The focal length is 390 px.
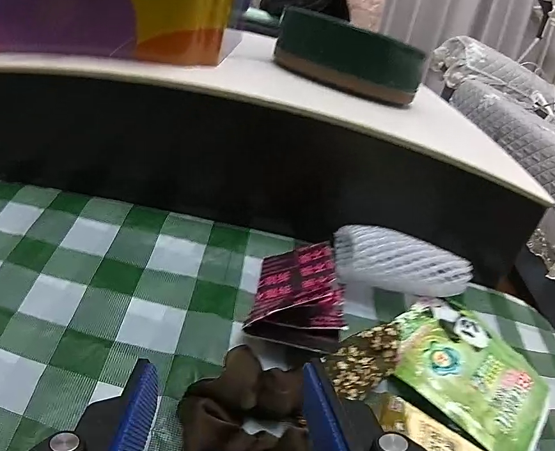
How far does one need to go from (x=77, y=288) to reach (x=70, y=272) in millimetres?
14

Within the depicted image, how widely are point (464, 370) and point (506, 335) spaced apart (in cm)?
10.1

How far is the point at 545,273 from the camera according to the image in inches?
32.38

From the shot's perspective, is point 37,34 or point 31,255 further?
point 37,34

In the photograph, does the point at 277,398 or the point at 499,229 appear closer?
the point at 277,398

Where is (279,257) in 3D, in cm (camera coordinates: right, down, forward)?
(0.2, 2.1, 25.8)

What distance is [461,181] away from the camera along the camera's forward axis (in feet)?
0.870

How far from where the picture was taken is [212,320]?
0.212 m

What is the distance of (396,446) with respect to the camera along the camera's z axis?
2.80 inches

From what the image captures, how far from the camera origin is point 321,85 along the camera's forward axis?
1.042 ft

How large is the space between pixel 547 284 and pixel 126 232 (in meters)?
0.960

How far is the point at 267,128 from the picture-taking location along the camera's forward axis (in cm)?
25.0

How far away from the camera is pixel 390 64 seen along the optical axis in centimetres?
30.6

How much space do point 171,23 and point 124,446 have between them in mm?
261

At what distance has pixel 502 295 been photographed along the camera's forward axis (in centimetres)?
31.7

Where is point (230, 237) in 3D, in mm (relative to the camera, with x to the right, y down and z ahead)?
(-33, 8, 274)

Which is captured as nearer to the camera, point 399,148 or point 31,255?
point 31,255

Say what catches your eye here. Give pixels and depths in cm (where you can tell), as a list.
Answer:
- green panda bag [474,376]: 20.2 cm
- dark pink-patterned wrapper [298,293]: 21.1 cm
- white foam net [396,259]
- crumpled brown wrapper [256,428]
- colourful box [97,13]: 23.5 cm
- dark green round tin [350,51]: 29.8 cm
